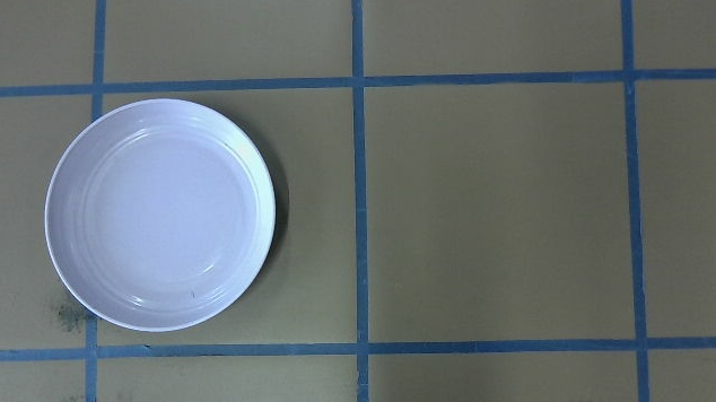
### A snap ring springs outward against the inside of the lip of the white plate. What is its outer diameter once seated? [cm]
18.7

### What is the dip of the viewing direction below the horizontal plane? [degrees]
82

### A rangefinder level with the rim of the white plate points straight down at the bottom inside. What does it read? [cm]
2.1

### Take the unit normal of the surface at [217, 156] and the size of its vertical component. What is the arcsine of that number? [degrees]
78

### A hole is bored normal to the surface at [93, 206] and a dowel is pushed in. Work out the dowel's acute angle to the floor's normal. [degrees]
14

